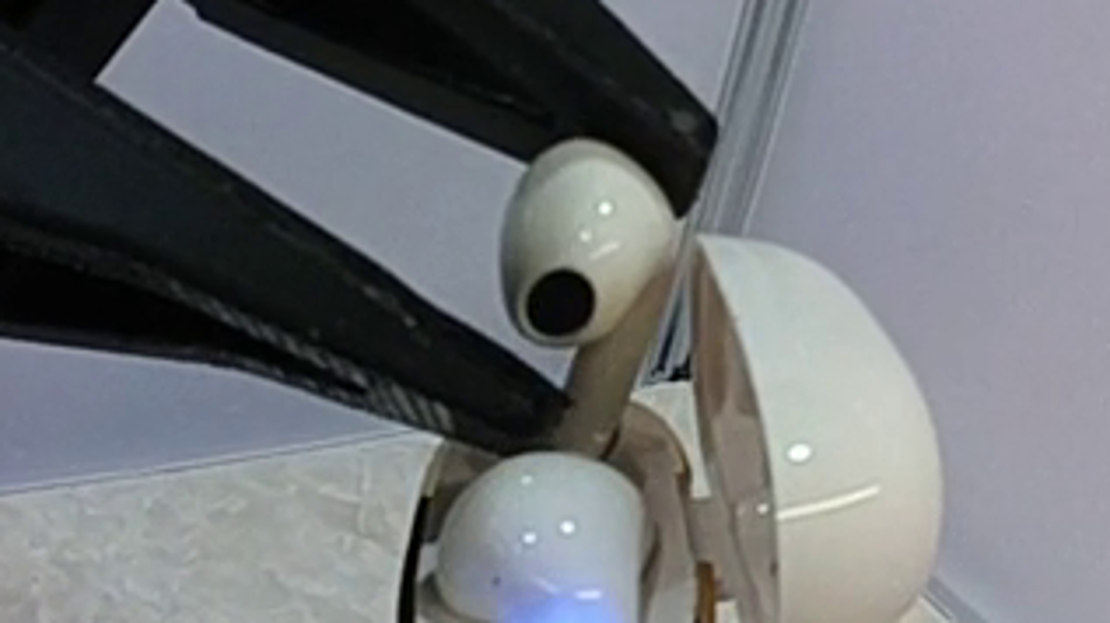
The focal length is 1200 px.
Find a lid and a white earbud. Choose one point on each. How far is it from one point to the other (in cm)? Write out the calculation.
Lid: pixel (821, 463), depth ≈ 7.5 cm
White earbud: pixel (540, 544), depth ≈ 7.5 cm
Offset in the image plane ≈ 1.9 cm
Depth offset = 7.5 - 7.5 = 0.0 cm
Straight-line distance = √(offset in the image plane² + depth offset²) = √(1.9² + 0.0²) = 1.9 cm
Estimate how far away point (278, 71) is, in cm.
64.3
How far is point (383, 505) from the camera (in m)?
0.67
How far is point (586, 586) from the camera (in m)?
0.07
